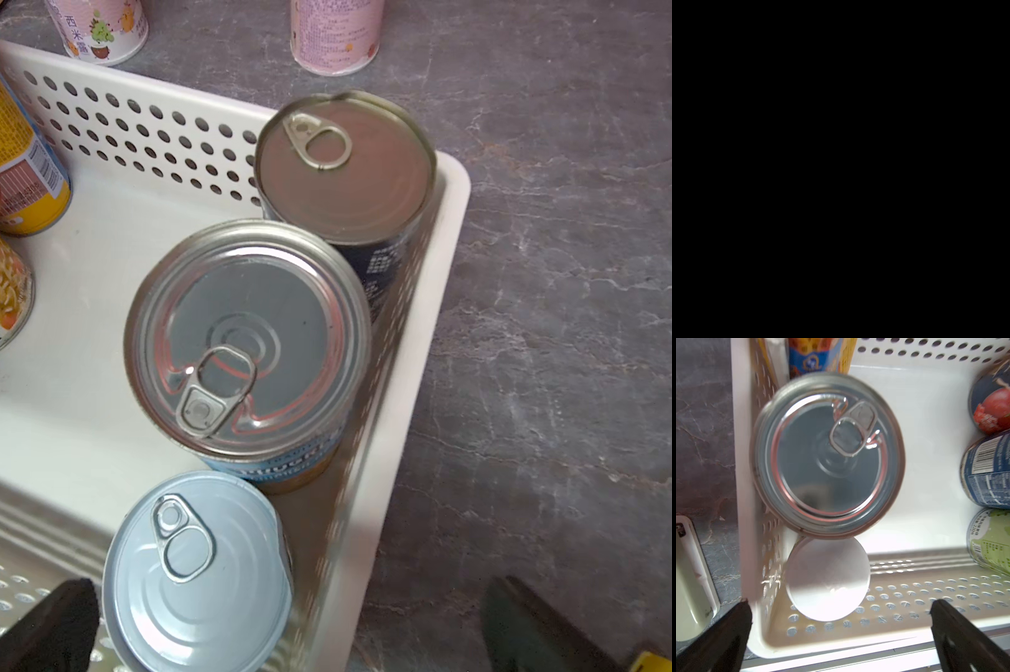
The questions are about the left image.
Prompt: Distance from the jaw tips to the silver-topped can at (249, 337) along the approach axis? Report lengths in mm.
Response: About 75 millimeters, forward only.

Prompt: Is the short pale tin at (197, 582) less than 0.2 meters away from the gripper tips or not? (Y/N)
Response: Y

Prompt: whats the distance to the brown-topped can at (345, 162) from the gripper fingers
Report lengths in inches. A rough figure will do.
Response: Around 6 inches, I'd say.

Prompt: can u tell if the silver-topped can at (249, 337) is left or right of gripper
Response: It's left for the silver-topped can at (249, 337).

